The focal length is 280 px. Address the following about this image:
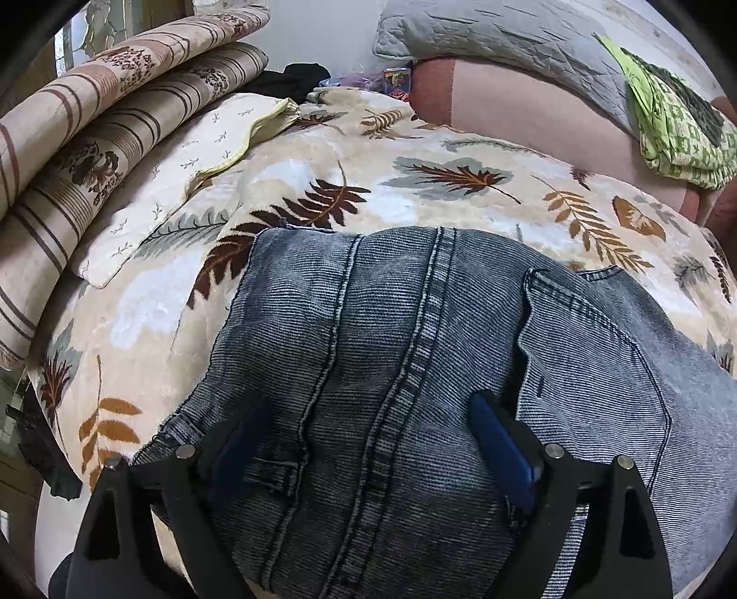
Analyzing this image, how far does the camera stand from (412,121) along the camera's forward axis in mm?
453

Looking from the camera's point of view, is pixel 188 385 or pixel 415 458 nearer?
pixel 415 458

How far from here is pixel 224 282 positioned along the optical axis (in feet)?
0.490

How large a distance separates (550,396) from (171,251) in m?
0.281

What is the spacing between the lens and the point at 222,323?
0.139m

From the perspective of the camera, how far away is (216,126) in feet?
1.027

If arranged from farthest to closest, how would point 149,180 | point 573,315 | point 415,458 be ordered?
point 149,180 > point 573,315 > point 415,458

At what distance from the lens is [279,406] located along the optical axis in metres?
0.098

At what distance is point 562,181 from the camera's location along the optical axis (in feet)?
0.984

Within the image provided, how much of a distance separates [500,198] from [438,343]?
0.737 ft

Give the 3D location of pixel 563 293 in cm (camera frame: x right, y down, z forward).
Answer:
(10.1, -1.2, 11.9)

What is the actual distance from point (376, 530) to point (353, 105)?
622mm

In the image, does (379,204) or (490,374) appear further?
(379,204)

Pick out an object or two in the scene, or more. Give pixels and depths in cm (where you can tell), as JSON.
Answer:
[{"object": "leaf-patterned blanket", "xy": [322, 184], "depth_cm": 24.5}, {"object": "green patterned cloth", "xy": [677, 120]}, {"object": "pink cushion", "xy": [515, 110], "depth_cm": 39.3}, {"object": "cream pillow", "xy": [184, 170], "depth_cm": 27.3}, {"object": "back pocket", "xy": [594, 368], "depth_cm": 10.3}, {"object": "grey pillow", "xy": [498, 41]}]

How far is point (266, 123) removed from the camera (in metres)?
0.354

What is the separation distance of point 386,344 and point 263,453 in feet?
0.201

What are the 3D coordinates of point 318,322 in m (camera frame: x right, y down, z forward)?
(-0.019, 0.003, 0.112)

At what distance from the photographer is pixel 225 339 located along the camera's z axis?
0.121m
